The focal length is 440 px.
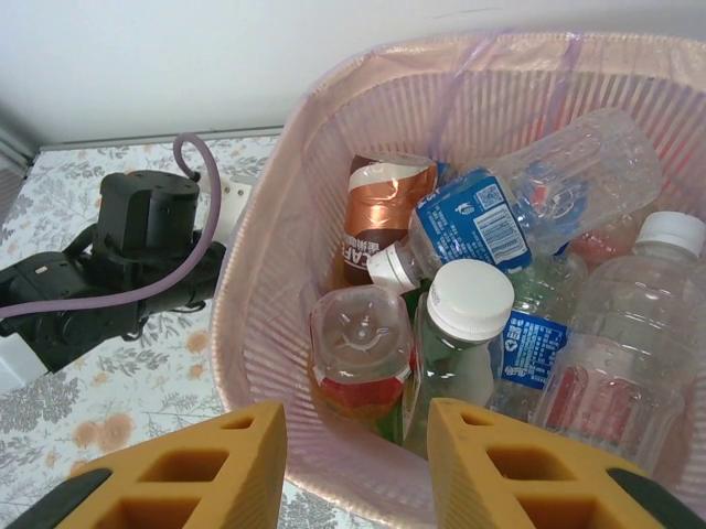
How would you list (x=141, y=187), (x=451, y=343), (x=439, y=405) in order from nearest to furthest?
(x=439, y=405), (x=451, y=343), (x=141, y=187)

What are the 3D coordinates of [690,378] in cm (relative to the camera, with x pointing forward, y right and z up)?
(21.0, 16.4, -5.6)

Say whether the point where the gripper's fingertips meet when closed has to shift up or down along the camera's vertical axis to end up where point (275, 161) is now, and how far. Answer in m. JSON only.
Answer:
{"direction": "up", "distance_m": 0.091}

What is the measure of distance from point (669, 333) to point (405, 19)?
46.3 centimetres

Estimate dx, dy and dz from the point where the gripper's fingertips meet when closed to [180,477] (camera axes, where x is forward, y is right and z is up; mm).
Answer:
(-21, -30, -2)

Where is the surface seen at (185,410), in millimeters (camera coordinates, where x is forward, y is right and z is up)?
(512, -199, -174)

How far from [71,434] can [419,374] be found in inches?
20.25

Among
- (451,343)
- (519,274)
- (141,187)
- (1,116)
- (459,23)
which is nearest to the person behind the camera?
(451,343)

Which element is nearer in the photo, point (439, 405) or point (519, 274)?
point (439, 405)

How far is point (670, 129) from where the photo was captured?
252 mm

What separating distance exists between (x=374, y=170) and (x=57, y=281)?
0.784 ft

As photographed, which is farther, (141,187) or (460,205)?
(141,187)

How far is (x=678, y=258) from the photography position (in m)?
0.230

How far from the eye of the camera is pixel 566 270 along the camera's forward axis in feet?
0.895

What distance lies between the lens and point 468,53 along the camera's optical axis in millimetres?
249

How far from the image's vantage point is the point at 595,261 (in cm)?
28.3

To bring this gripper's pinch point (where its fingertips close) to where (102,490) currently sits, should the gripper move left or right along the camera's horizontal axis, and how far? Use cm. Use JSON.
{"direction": "left", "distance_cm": 3.5}

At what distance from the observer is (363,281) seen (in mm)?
298

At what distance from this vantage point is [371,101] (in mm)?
276

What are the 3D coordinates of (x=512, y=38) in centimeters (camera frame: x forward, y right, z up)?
(23.9, 8.8, 12.5)

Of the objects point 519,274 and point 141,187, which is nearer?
point 519,274

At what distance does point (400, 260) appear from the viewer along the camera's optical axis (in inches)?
10.32

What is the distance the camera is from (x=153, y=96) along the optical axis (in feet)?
2.319

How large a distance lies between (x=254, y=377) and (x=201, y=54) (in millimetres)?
564

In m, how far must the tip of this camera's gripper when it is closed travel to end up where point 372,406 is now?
0.150

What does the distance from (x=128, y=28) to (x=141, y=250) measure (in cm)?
42.6

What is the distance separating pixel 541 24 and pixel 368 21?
0.204m
